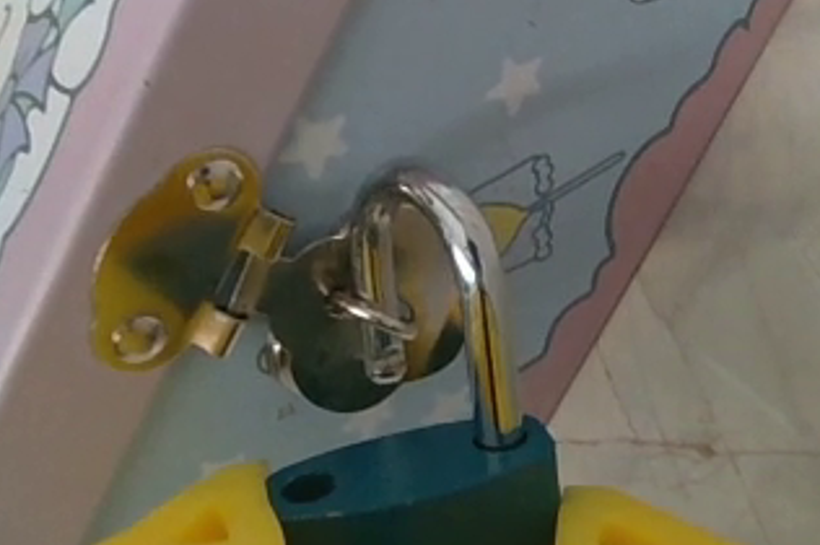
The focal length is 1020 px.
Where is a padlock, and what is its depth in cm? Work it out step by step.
Pixel: (419, 530)
Edge pixels: (271, 483), (547, 438)
Size in the image = sqrt((547 - 271)**2 + (483 - 438)**2) = 280 px
Actual size ~ 2.3 cm
Depth = focal length * actual size / size in the image = 1020 * 2.3 / 280 = 8.4 cm
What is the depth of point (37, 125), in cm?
10.0
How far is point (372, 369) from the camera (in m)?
0.108
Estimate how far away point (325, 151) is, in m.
0.099
